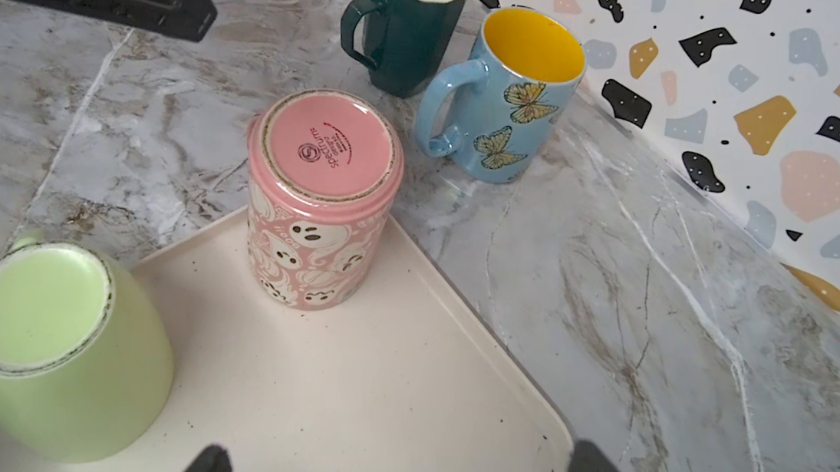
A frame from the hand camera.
### After rotating the frame by 180°, which direction from the dark green mug at (408, 8), left or right, would you look to find the pale green mug at (60, 335)?
Right.

### If grasping right here misses the pale green mug at (60, 335), was the gripper too far to the left or right in the camera view?
Right.

### With y measured upward from the image's bottom edge, is the y of the pale green mug at (60, 335) less than the y of the blue butterfly mug at (515, 81)?
Yes.

